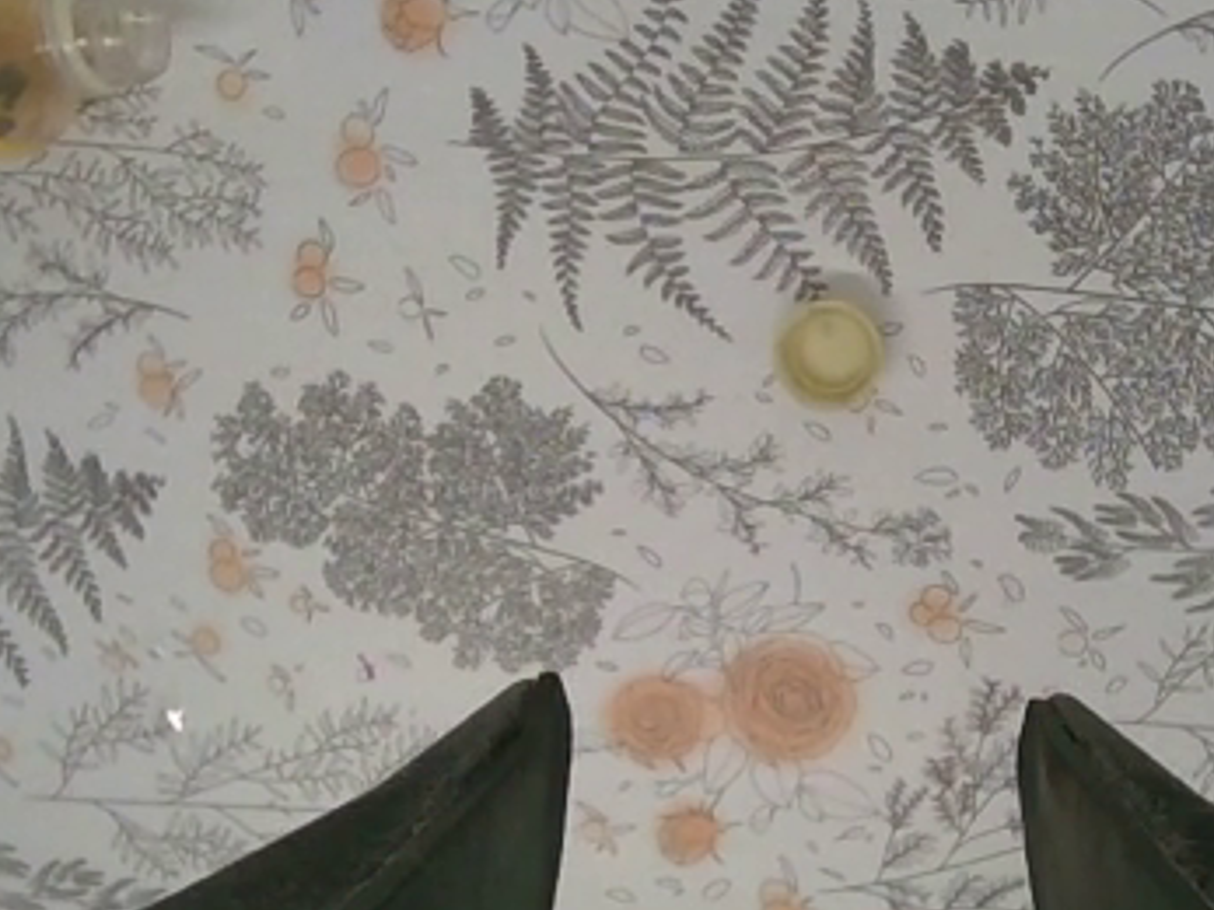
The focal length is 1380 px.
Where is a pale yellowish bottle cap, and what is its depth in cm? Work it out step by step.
Location: (827, 341)
Edges: (794, 315), (870, 391)
Span in the image = sqrt((870 - 794)**2 + (391 - 315)**2) = 107 px
Actual span ~ 3.0 cm
Distance from the camera = focal length * actual span / span in the image = 1380 * 3.0 / 107 = 38.7 cm
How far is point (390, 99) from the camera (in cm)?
38.5
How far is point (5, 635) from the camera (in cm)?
44.3
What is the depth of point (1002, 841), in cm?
41.5
